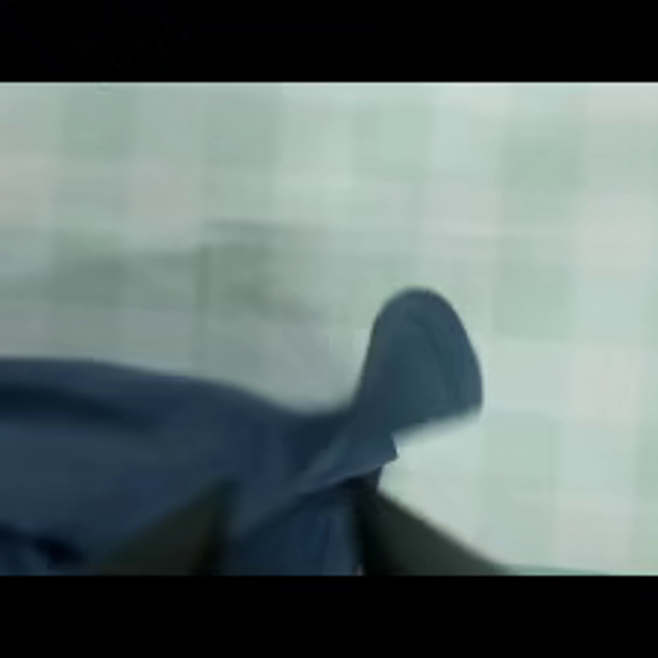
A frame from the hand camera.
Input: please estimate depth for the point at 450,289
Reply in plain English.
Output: The camera is 37.2 cm from the point at 450,289.
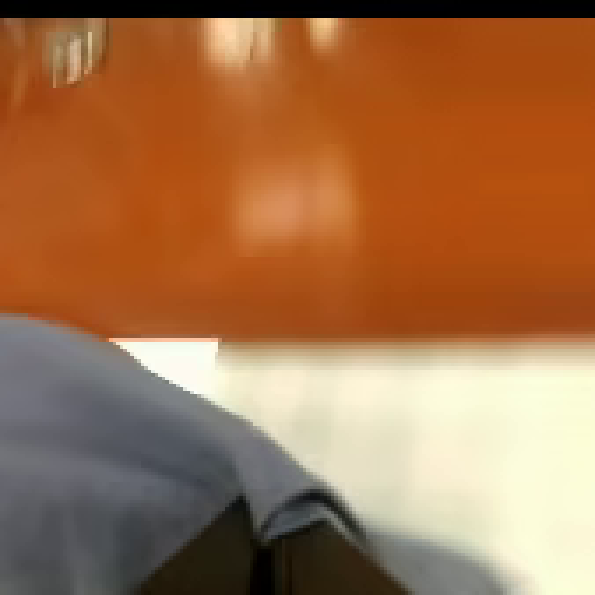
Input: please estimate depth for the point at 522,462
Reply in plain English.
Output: The camera is 66.1 cm from the point at 522,462.
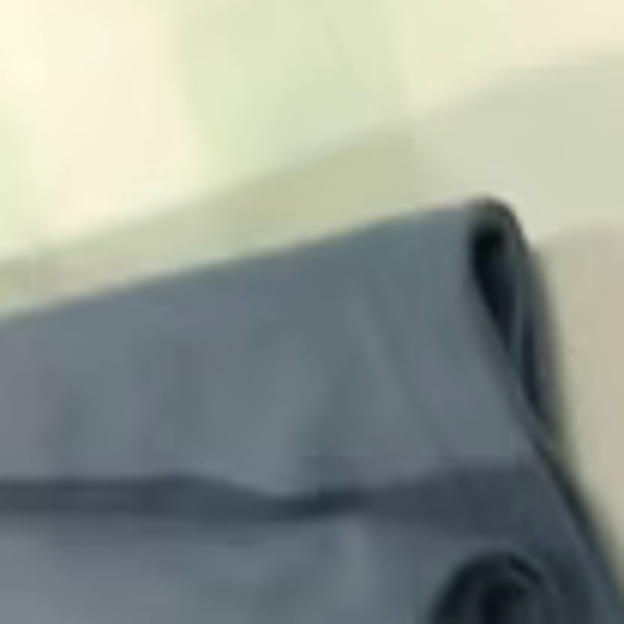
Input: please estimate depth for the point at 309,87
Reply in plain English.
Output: The camera is 19.8 cm from the point at 309,87.
